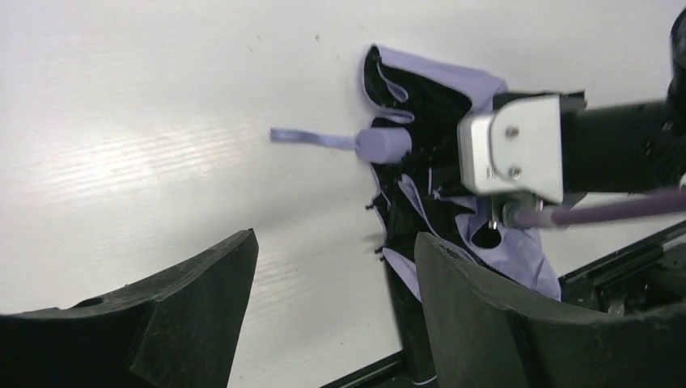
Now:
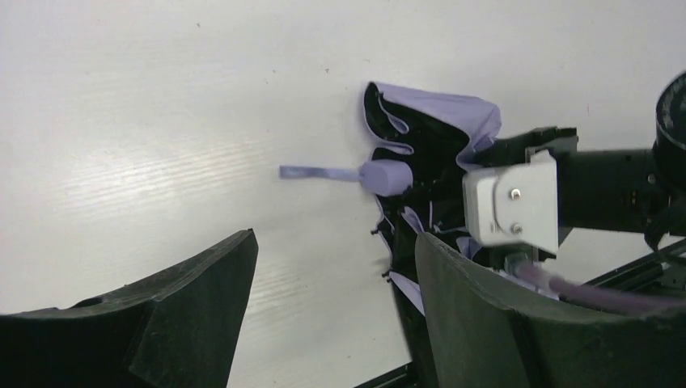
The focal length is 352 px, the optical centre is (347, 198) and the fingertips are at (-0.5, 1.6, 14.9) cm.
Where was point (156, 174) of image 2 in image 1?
[130, 149]
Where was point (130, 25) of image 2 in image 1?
out of view
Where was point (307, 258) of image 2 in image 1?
[298, 237]
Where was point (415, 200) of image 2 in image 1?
[413, 168]
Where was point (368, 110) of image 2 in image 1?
[367, 76]
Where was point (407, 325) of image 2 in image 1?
[399, 308]
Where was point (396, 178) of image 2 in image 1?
[394, 143]
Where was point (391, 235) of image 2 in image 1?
[386, 211]
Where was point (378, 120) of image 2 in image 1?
[377, 88]
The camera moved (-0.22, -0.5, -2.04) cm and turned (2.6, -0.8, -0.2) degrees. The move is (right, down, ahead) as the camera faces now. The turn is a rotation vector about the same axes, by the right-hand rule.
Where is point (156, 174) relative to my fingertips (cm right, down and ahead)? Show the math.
Same point in image 1: (130, 149)
Lens distortion: small
Corrected for the turn = (130, 149) rotated by (-2.6, 0.8, 0.2) degrees = (138, 165)
Disparity in x = 138 − 156 = -18 px
Pixels from centre = 138 − 347 = -209 px
Depth = (focal length × move right − pixels from centre × move ahead) / disparity = (352 × (-0.22) − (-209) × (-2.04)) / (-18) = (-77.44 − 426.36) / (-18) = -503.8 / (-18) = 28.0 cm
Right of the camera ≈ -15.4 cm
Down from the camera ≈ -1.9 cm
From the fingertips = (right, down, depth) − fingertips = (-15.4, -1.9, 28.0) − (-0.5, 1.6, 14.9) = (-14.9, -3.5, 13.1) cm
If I closed now, would that point be between the fingertips? no
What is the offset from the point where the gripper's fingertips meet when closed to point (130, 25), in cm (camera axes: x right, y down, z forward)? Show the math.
Same point in image 1: out of view, so can't triangulate
Estimated depth ≈ 27.0 cm
Right of the camera ≈ -16.9 cm
Down from the camera ≈ -13.4 cm
From the fingertips = (right, down, depth) − fingertips = (-16.9, -13.4, 27.0) − (-0.5, 1.6, 14.9) = (-16.4, -15.0, 12.1) cm
If I closed now, would that point be between the fingertips? no
